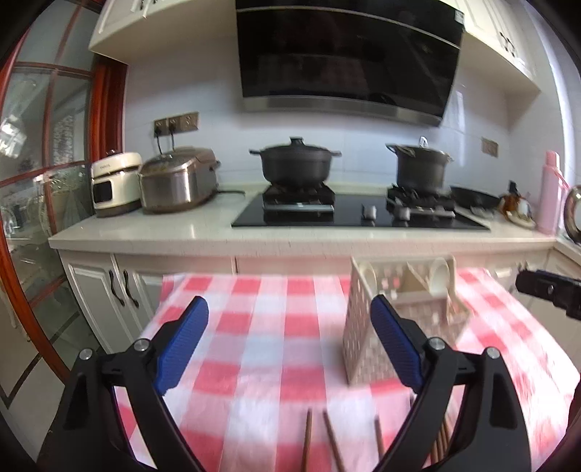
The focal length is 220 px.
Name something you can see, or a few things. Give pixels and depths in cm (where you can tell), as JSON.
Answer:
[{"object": "pink flask", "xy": [551, 193]}, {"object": "kitchen counter", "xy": [144, 232], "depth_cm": 49.9}]

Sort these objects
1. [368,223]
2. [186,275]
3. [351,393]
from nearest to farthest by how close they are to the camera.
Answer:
[351,393] < [186,275] < [368,223]

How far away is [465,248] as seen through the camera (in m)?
0.447

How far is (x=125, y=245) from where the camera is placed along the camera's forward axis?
0.461 meters

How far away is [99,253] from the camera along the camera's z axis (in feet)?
1.606

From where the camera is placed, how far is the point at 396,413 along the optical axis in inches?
7.10

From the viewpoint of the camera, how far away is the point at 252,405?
0.679 feet

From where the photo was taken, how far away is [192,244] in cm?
45.5

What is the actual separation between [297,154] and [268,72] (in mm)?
413

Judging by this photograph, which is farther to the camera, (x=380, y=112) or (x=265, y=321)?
(x=380, y=112)

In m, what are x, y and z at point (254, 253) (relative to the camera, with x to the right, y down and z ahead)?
(-0.073, 0.029, 0.458)

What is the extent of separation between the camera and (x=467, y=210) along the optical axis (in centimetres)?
75.9

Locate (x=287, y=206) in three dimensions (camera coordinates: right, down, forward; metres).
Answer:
(-0.007, -0.095, 0.648)

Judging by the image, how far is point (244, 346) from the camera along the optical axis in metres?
0.301

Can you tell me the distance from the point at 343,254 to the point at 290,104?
67.1cm

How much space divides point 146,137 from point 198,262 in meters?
0.886

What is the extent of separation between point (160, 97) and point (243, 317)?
44.20 inches

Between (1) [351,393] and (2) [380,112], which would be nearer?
(1) [351,393]
